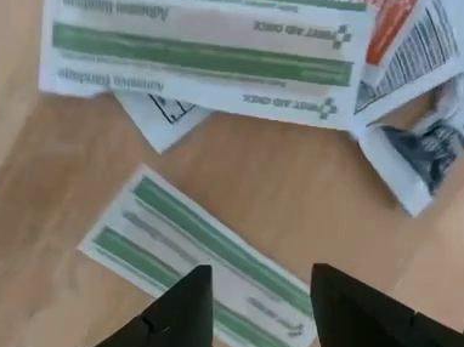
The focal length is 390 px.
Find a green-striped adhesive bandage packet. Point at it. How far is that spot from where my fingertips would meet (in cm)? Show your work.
Where the fingertips would meet: at (259, 277), depth ≈ 11.0 cm
Green-striped adhesive bandage packet: at (242, 52), depth ≈ 10.8 cm
Forward = object depth - fingertip depth = 10.8 - 11.0 = -0.2 cm
Right of the fingertips ≈ -0.5 cm
Down from the fingertips ≈ -6.2 cm
Total distance = √(forward² + right² + down²) = √((-0.2)² + (-0.5)² + (-6.2)²) = 6.2 cm
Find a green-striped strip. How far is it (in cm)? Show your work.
Position in the image: (193, 55)
Edge pixels: (53, 36), (348, 75)
Size in pixels = √((348 - 53)² + (75 - 36)²) = 298 px
Actual size ≈ 8.2 cm
Depth = focal length · actual size / size in pixels = 390 · 8.2 / 298 = 10.7 cm
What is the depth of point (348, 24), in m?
0.112
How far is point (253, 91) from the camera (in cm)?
11.0
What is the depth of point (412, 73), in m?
0.117
